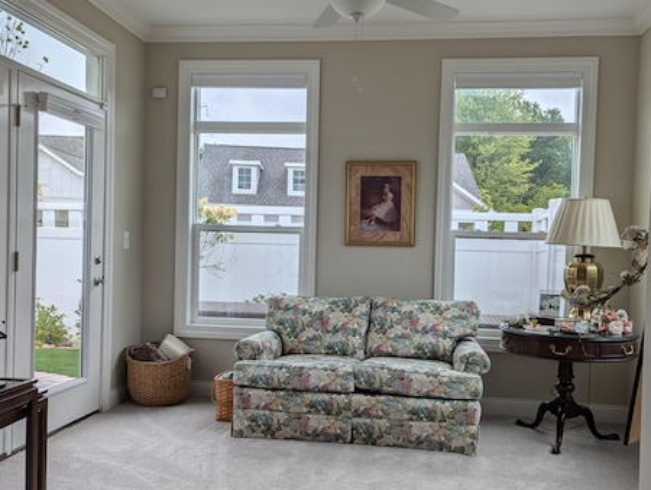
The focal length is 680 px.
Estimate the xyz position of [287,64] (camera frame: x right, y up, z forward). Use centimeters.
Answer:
(-28, 133, 506)

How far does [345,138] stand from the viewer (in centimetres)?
501

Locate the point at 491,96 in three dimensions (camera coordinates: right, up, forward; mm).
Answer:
(1190, 1068, 4849)

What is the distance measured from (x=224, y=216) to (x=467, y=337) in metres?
2.06

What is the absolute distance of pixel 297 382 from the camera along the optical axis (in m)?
4.03

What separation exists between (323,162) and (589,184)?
6.23 feet

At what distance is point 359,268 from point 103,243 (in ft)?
5.89

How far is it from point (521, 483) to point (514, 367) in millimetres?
1461

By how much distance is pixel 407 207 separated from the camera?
16.0 feet

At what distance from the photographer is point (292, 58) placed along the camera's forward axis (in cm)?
507

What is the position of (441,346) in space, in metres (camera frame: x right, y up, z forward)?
(0.77, -0.67, 4.42)

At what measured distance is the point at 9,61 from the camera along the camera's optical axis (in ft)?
11.9

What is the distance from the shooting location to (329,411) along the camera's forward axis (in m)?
4.02

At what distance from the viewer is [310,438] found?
4.04m

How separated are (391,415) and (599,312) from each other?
1431mm

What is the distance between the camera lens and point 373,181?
494cm

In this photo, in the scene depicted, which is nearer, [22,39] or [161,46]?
[22,39]

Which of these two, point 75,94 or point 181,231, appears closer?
point 75,94

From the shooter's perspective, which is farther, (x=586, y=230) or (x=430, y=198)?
(x=430, y=198)

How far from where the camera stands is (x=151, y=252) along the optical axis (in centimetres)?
528

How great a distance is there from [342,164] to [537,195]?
1.43 metres
